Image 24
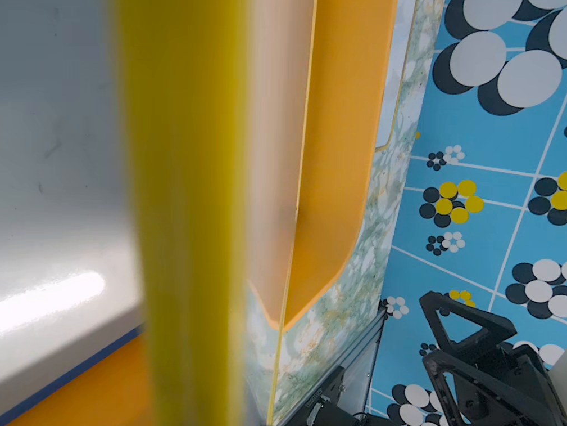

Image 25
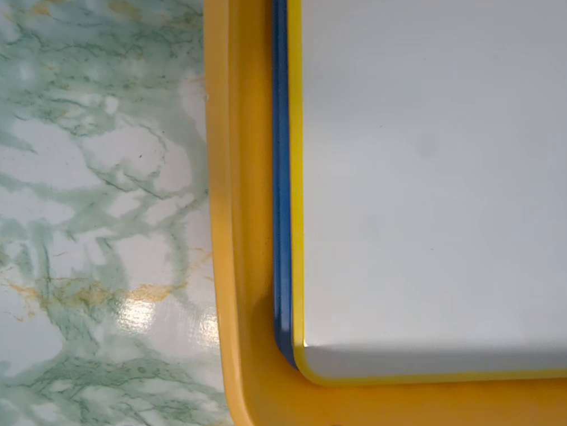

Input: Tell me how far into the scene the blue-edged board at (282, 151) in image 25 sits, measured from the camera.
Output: 18.3 centimeters
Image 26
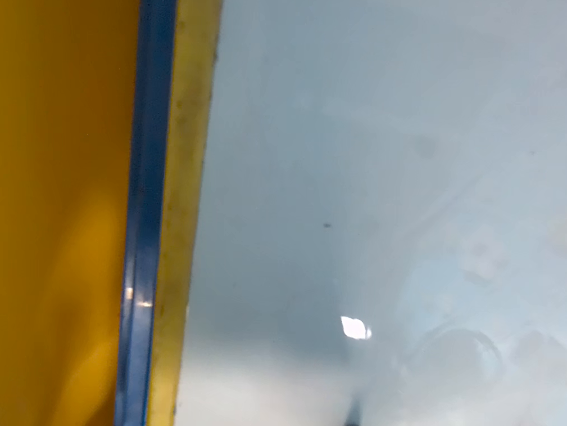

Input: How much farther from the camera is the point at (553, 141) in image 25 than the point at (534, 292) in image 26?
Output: 10.2 centimeters
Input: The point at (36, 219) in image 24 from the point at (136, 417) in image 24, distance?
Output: 10.4 centimeters
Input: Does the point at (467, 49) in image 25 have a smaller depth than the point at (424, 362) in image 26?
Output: no
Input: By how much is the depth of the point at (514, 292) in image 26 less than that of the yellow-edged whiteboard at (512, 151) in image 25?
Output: 10.2 centimeters
